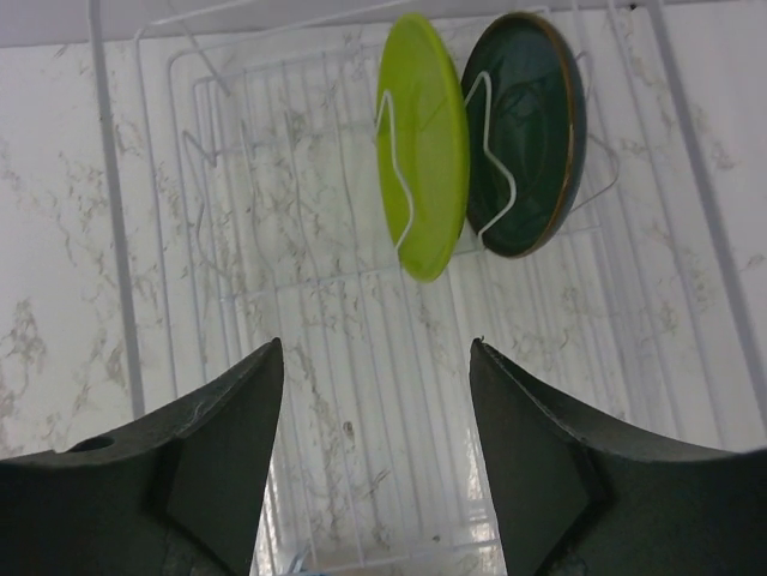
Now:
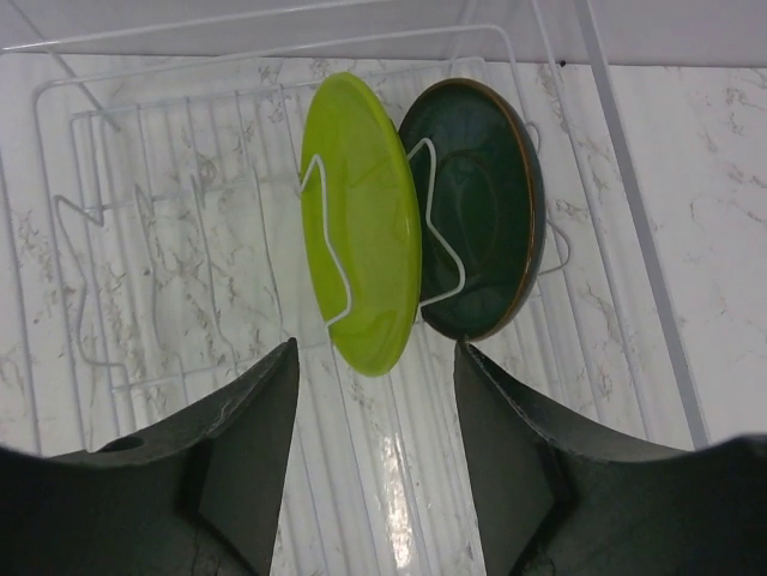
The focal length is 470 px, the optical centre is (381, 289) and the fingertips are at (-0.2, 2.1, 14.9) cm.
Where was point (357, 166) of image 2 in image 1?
[424, 104]
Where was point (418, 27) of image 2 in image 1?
out of view
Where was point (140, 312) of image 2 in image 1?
[243, 243]
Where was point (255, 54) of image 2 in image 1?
[340, 17]
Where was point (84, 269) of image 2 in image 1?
[201, 207]
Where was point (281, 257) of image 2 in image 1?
[358, 197]
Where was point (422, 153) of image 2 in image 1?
[481, 86]
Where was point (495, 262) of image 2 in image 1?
[544, 183]
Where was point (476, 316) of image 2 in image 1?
[525, 234]
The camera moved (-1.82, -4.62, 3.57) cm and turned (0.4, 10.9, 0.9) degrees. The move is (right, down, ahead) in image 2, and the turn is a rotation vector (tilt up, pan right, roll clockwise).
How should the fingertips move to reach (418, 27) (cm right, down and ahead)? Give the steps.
Same point in image 1: out of view, so can't triangulate
Depth ~ 30.5 cm
Right of the camera ~ 2.5 cm
Down from the camera ~ -17.2 cm
From the fingertips = (right, down, depth) - fingertips = (2.5, -17.2, 30.5) - (-0.2, 2.1, 14.9) = (2.7, -19.3, 15.6) cm
Between the fingers? no
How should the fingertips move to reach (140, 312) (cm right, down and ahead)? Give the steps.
Same point in image 1: (243, 243)
Lens distortion: small
With the camera's turn undone = (243, 243) rotated by (-0.4, -10.9, -0.9) degrees = (138, 246)
Disparity in y = 246 - 312 = -66 px
Pixels from centre = 246 - 289 = -43 px
Depth = (focal length * move down - pixels from centre * move ahead) / disparity = (470 * (-4.62) - (-43) * 3.57) / (-66) = (-2171.4 - (-153.51)) / (-66) = -2017.89 / (-66) = 30.6 cm
Right of the camera = (x - centre x) * depth / focal length = (140 - 381) * 30.6 / 470 = -15.7 cm
Down from the camera = (y - centre y) * depth / focal length = (312 - 289) * 30.6 / 470 = 1.5 cm
From the fingertips = (right, down, depth) - fingertips = (-15.7, 1.5, 30.6) - (-0.2, 2.1, 14.9) = (-15.5, -0.6, 15.7) cm
Between the fingers? no
